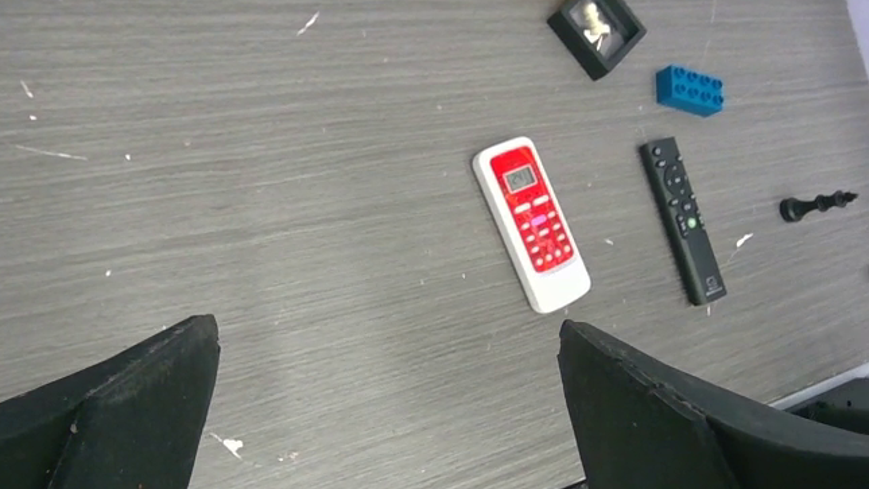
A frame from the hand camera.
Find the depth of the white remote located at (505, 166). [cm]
~44.4cm.
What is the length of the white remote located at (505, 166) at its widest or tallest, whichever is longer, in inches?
~5.3in.
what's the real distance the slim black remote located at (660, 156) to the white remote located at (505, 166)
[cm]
~16.7cm.
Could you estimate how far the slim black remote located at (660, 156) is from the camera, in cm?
~51.4cm.
